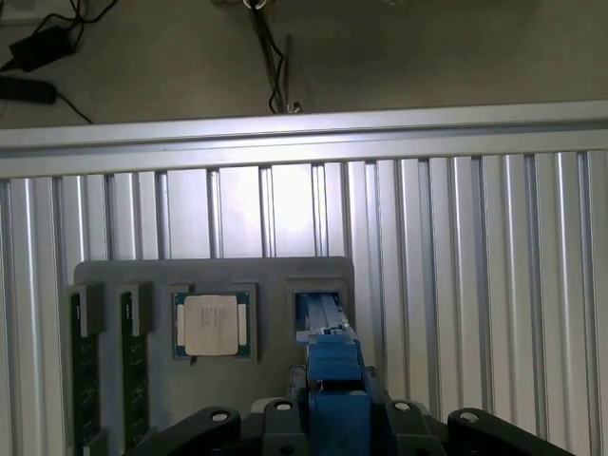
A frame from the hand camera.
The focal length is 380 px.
depth at the tray @ (266, 275) = 27.1 cm
nearest to cam (pixel (316, 45)|pixel (370, 142)) = Pixel (370, 142)
viewer distance to pixel (599, 286) = 27.8 cm
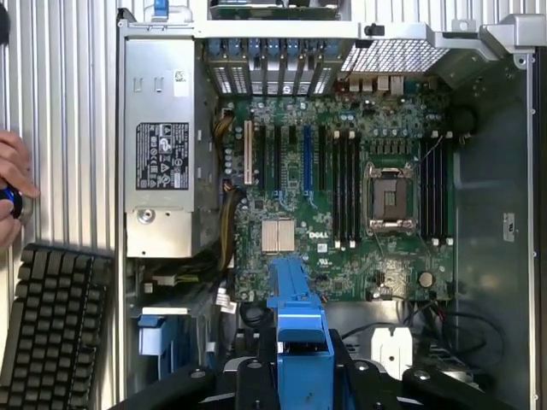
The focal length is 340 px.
depth at the flexy bracket @ (299, 317) = 11.4 cm
nearest to cam (pixel (479, 202)|pixel (20, 59)) = Pixel (479, 202)
viewer distance to pixel (173, 29) = 31.7 cm
